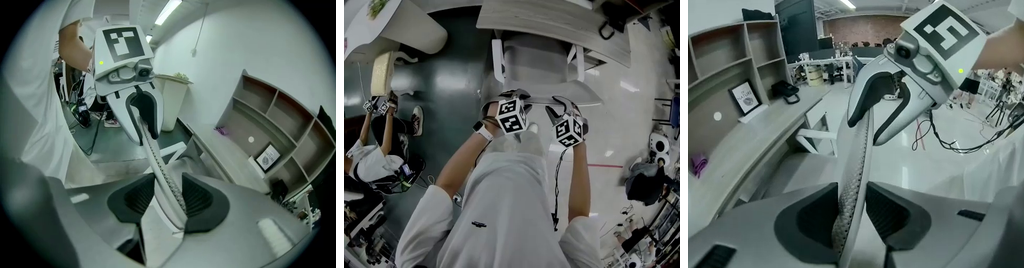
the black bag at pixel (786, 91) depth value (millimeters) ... 668
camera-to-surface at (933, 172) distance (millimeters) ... 953
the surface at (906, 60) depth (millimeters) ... 106
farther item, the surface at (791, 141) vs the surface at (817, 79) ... surface at (817, 79)
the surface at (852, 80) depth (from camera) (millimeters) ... 2902
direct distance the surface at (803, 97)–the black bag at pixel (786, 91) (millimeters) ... 165
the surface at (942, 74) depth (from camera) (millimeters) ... 95
